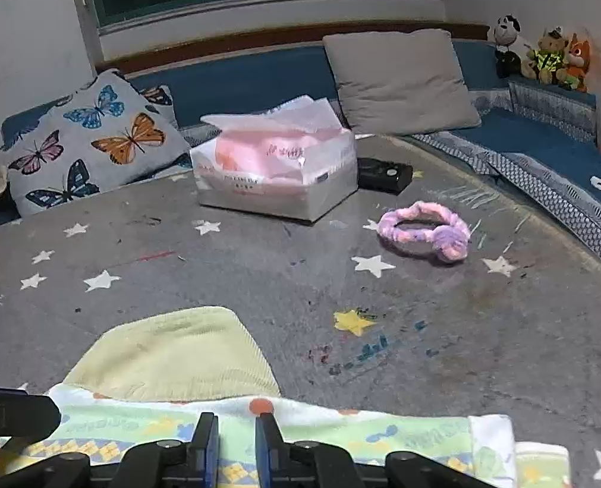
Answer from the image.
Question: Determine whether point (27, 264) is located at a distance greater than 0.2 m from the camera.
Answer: Yes.

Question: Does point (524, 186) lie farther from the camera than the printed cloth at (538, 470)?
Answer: Yes.

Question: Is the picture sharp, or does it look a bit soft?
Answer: It looks a bit soft and grainy, though the main objects are still easy to make out.

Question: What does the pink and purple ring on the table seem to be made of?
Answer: Soft, fluffy fabric or yarn

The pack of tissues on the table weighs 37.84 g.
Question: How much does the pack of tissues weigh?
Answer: The pack of tissues weighs 37.84 g.

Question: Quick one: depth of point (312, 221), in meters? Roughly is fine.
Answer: The camera is 0.3 m from point (312, 221).

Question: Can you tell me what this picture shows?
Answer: A gripper is over a patterned cloth on a grey surface decorated with stars, with a pack of tissues, a fluffy pink ring and a small black object further back, and blue seating with cushions and stuffed toys behind.

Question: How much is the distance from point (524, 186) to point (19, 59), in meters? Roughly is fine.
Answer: Looks like 2.0 m.

